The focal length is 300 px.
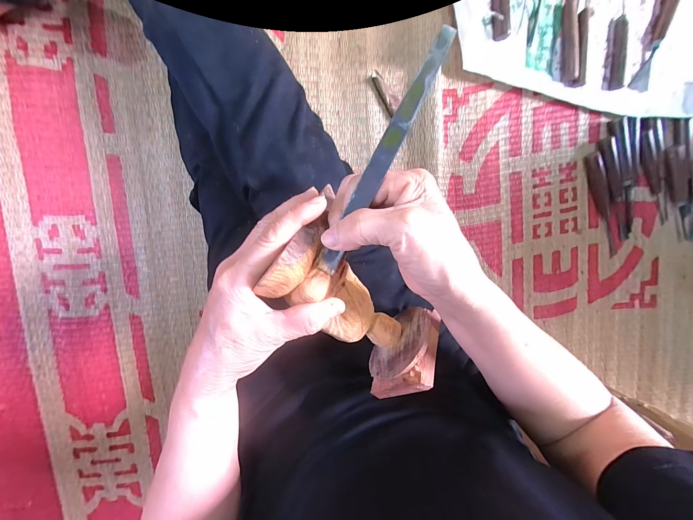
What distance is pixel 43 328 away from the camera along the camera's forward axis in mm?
419

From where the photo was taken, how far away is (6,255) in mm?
403

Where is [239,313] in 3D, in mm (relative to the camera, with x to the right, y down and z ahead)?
(-73, 37, 201)

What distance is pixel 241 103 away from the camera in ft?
0.933

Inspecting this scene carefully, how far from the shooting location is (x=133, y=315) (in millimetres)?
437

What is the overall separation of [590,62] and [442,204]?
48.1cm

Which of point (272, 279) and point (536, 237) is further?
point (536, 237)

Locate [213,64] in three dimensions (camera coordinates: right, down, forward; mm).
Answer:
(-125, -184, 279)

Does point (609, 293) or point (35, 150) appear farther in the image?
point (609, 293)

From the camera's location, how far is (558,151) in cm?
47.6

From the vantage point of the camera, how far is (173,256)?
1.421 feet

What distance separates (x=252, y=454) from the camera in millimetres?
320

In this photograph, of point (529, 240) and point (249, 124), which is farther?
point (529, 240)

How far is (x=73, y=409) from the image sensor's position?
1.422 ft

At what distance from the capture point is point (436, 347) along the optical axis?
0.896 ft

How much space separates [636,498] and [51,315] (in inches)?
25.03

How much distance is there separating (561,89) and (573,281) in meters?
0.310

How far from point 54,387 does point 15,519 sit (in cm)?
21.0

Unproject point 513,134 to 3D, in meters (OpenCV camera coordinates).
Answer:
(0.261, -0.196, 0.466)

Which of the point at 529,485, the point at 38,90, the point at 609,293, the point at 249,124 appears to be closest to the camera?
the point at 529,485

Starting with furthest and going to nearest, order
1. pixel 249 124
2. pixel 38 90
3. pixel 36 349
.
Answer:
pixel 36 349 > pixel 38 90 > pixel 249 124

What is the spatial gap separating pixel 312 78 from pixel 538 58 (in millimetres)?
341

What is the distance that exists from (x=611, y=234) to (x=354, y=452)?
0.550m
